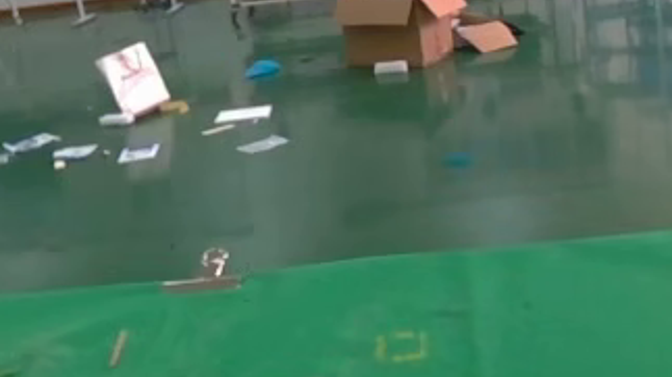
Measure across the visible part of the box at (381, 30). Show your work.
Physical span ~ 58.2 cm
Edge pixels: (344, 34), (449, 23)
Apparent span = sqrt((449 - 344)**2 + (34 - 23)**2) = 106 px
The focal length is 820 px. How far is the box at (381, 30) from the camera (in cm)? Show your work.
Distance from the camera = focal length * physical span / apparent span = 820 * 58.2 / 106 = 450.2 cm
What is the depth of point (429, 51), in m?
4.445
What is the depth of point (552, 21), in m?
5.506
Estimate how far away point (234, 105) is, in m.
4.241
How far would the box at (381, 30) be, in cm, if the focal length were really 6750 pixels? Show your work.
Distance from the camera = focal length * physical span / apparent span = 6750 * 58.2 / 106 = 3706.1 cm
